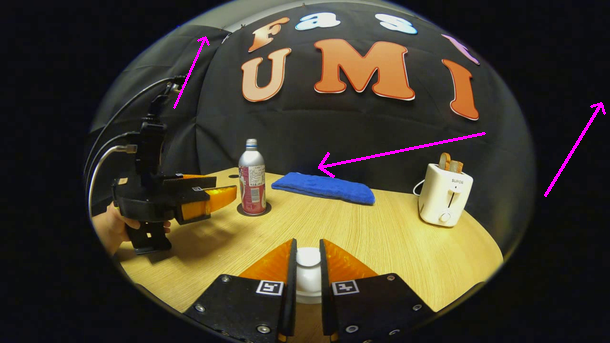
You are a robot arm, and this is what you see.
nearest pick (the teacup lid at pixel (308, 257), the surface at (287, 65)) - The teacup lid at pixel (308, 257).
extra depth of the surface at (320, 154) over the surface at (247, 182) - 0.287 meters.
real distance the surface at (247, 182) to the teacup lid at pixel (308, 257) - 0.281 meters.
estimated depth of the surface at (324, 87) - 0.515 meters.
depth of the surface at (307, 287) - 0.081 meters.
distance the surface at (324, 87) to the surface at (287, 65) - 0.227 meters.
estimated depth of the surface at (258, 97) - 0.638 meters.
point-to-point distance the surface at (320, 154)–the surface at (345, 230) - 0.398 meters.
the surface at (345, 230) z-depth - 0.328 meters.
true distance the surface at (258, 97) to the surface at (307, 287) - 0.806 meters.
